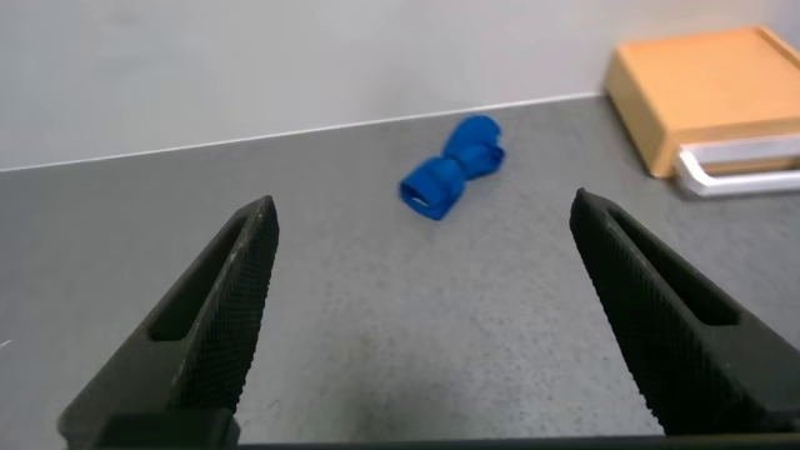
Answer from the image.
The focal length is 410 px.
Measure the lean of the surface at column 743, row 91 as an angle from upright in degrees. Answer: 89 degrees
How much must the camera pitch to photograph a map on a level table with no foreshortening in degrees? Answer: 42 degrees
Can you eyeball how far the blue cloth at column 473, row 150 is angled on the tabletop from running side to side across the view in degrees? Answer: 39 degrees
